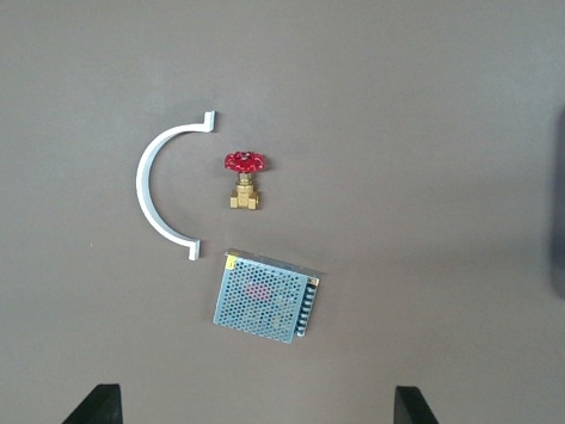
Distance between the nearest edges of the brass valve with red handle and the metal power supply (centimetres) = 5.3
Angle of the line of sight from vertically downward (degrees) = 10
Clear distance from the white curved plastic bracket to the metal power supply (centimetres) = 4.1
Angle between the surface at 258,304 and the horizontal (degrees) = 6
